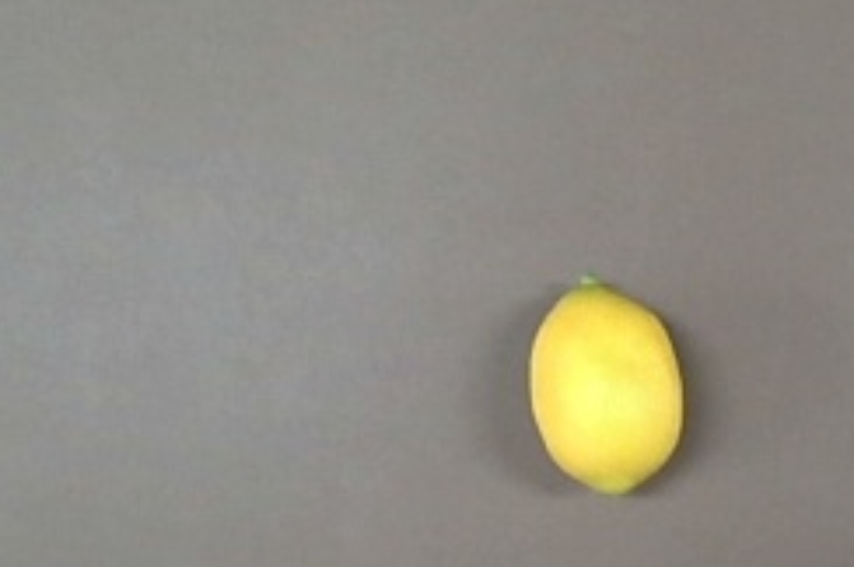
Is the lemon at (607, 383) small enough across to fit a 10 cm opening?
=> yep
If I'm looking through this camera, how far away is the lemon at (607, 383)? I need it in centimeters.
=> 55.3
